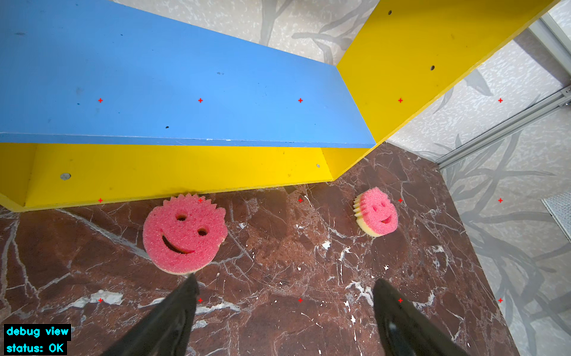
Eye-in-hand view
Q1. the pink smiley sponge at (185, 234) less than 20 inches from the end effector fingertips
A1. Yes

